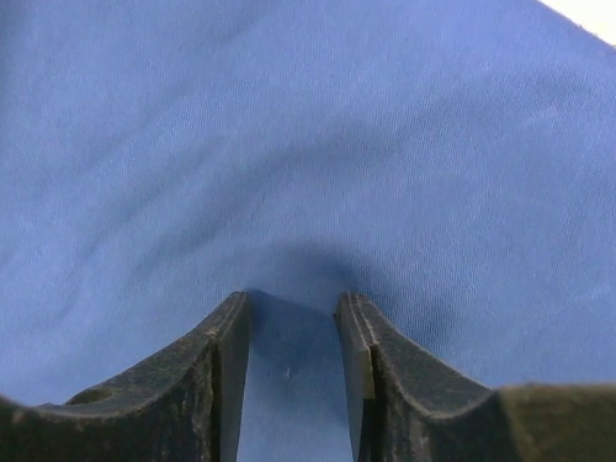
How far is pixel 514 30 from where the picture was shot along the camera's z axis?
0.133 m

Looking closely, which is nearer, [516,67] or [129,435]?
[129,435]

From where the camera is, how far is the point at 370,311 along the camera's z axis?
0.122 meters

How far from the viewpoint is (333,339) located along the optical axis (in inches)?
6.05

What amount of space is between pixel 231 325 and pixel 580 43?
12.1cm

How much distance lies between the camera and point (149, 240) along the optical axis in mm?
149

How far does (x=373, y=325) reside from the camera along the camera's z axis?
0.364 feet

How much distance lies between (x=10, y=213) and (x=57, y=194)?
17 mm

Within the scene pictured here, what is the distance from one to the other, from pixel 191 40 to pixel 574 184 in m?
0.117

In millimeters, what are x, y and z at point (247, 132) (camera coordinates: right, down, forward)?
(-18, -28, 141)

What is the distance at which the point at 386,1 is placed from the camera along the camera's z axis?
0.134 metres

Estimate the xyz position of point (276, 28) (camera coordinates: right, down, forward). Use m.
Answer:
(-0.009, -0.055, 0.134)

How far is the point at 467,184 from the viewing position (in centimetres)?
14.2

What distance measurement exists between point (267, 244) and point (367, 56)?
0.201ft

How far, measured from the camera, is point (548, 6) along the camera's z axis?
0.436 feet

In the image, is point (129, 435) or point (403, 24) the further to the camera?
point (403, 24)

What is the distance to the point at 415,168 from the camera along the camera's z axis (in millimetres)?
142

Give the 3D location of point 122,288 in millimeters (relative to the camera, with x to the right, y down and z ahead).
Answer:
(-58, 18, 153)

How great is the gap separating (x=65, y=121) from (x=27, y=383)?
8.9 centimetres

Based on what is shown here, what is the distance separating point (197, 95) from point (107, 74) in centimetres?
2.7
